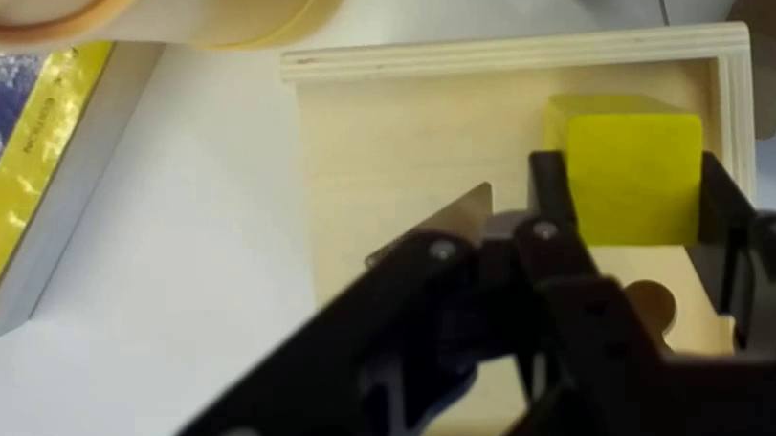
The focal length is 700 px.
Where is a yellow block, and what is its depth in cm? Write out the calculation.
Pixel: (634, 180)
Endpoints: (567, 169), (700, 169)
Size in the image = 700 - 567 = 133 px
Real size ~ 2.9 cm
Depth = focal length * real size / size in the image = 700 * 2.9 / 133 = 15.3 cm
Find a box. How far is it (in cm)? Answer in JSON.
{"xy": [391, 138], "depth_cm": 21.2}
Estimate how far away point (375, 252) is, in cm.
21.5
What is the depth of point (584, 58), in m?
0.199
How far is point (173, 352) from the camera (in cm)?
35.6
